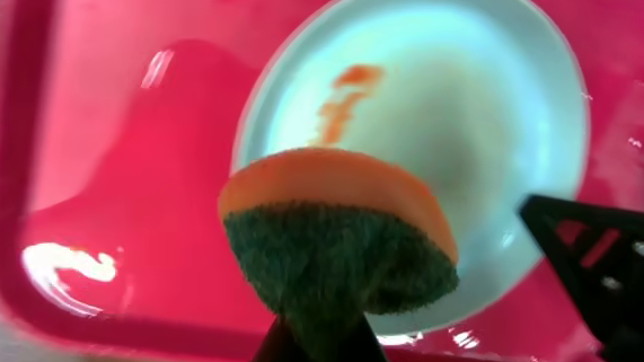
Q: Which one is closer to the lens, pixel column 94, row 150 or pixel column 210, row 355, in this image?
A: pixel column 94, row 150
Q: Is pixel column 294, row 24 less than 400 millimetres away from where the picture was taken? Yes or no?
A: yes
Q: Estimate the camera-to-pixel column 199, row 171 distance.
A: 177 millimetres
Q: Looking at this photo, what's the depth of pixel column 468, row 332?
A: 246 millimetres
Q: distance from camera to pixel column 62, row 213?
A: 169 millimetres
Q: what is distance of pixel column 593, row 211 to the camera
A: 186 millimetres
